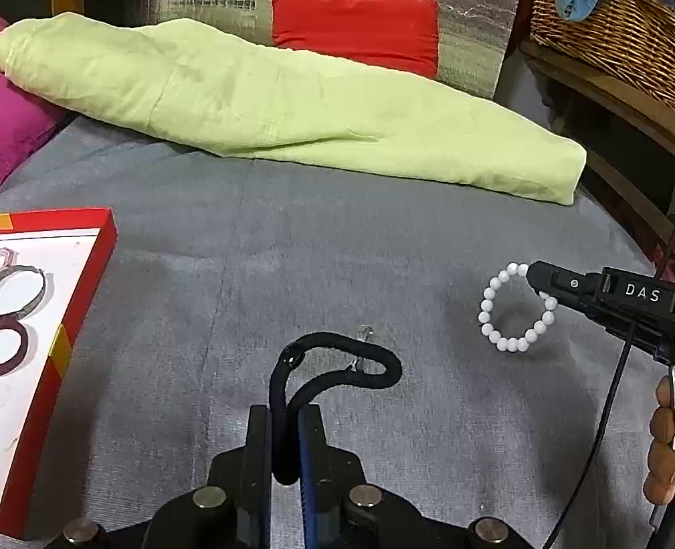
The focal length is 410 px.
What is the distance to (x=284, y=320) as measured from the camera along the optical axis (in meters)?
0.302

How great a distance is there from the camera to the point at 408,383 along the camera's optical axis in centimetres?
27.5

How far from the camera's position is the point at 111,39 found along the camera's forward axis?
0.440 metres

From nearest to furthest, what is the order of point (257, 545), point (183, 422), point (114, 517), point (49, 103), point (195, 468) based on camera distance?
point (257, 545) < point (114, 517) < point (195, 468) < point (183, 422) < point (49, 103)

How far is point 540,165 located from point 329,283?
1.349 ft

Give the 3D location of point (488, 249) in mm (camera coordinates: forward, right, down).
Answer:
(434, 167, -30)

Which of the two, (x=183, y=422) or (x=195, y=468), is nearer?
(x=195, y=468)

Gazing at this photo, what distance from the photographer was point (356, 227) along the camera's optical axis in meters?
0.415

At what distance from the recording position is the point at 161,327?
275 millimetres

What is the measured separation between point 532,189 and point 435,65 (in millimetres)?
528

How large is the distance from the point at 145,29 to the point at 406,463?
2.604 feet

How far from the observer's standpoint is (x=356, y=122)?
20.48 inches

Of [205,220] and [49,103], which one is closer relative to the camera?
[205,220]

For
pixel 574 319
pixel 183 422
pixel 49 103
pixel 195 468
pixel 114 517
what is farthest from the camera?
pixel 49 103

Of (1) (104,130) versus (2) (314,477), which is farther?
(1) (104,130)

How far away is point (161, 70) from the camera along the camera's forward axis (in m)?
0.442

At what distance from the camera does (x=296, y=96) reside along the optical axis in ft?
1.689

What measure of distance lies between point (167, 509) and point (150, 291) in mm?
261

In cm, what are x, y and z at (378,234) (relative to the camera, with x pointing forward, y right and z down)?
(41.1, 4.1, -4.0)

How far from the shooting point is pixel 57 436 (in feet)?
0.625

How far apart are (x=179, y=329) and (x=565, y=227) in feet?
1.758

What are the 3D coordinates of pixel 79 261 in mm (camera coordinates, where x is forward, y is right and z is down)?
(293, -212, -15)

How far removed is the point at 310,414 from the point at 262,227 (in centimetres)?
29.7
